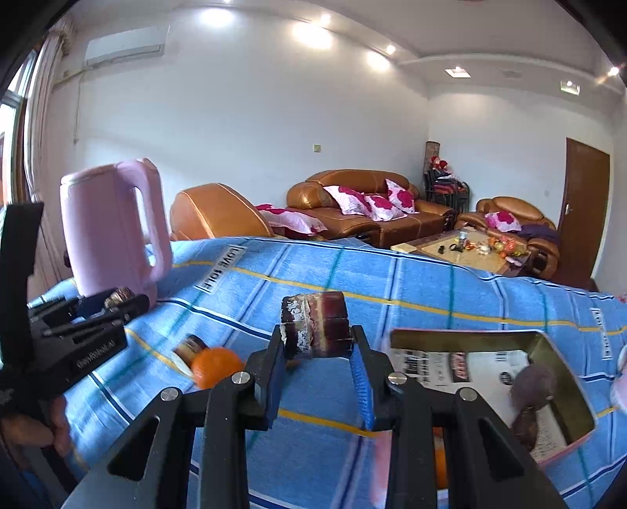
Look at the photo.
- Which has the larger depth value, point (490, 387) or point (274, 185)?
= point (274, 185)
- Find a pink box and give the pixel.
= (490, 376)
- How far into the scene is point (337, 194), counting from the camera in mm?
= 2226
